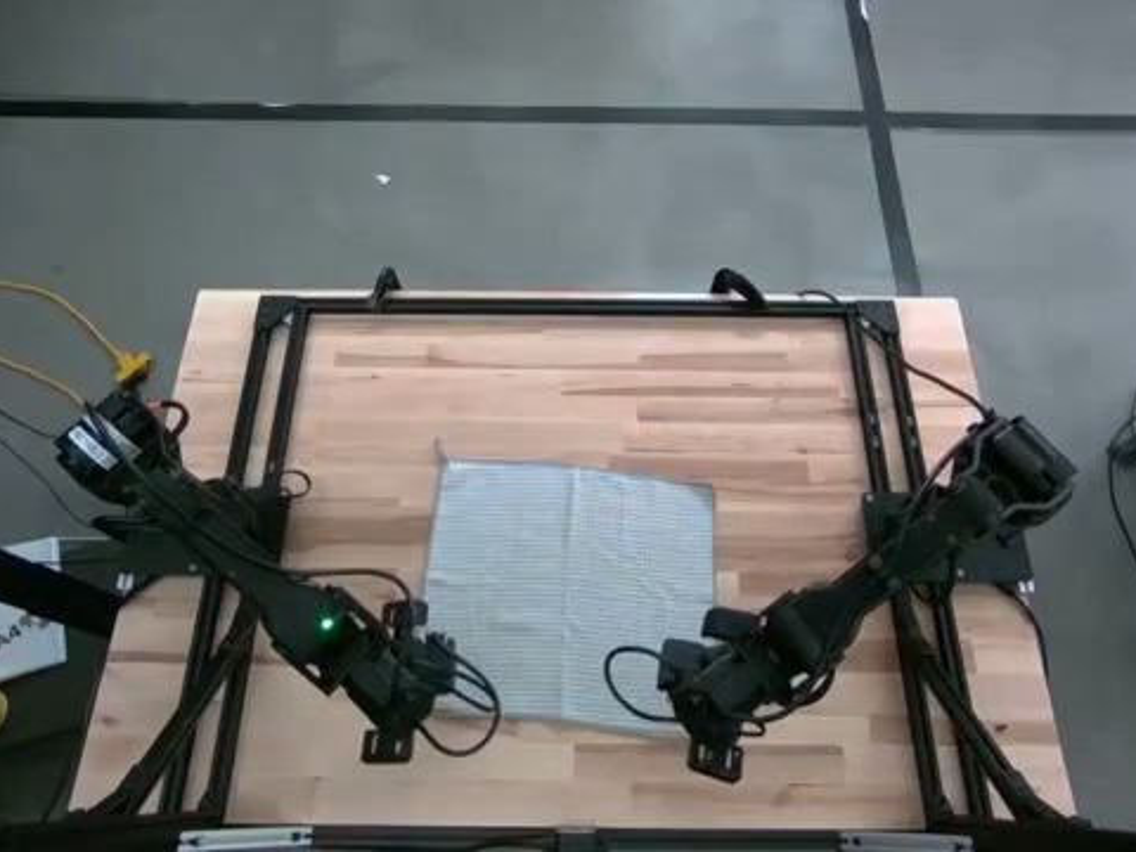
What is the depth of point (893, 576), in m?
0.658
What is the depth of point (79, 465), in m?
0.665
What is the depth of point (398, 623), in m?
0.876
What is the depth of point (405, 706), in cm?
71.6
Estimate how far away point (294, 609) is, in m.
0.697
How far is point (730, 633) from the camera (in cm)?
85.7
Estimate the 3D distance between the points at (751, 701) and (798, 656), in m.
0.063
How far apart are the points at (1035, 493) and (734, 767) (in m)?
0.390
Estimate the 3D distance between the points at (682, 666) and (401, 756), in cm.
31.0
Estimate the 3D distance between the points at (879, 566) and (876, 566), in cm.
0.2
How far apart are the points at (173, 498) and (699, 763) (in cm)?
56.0
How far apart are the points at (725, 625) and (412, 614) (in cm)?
36.0
